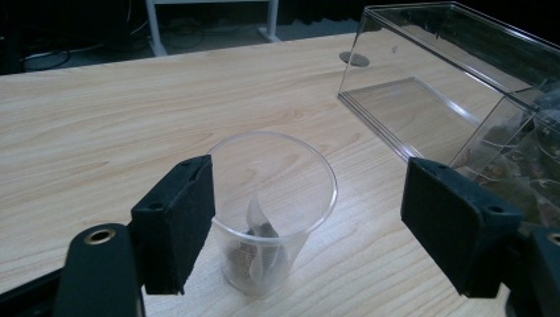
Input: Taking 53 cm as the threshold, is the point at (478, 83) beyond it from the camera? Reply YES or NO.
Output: NO
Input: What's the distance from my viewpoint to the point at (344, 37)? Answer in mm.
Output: ~514 mm
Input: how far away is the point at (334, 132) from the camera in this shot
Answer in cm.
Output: ~32 cm
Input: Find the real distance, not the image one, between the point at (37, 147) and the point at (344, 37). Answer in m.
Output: ~0.47 m
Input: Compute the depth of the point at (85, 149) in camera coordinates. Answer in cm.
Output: ~26 cm
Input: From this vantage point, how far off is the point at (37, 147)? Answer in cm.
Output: ~25 cm
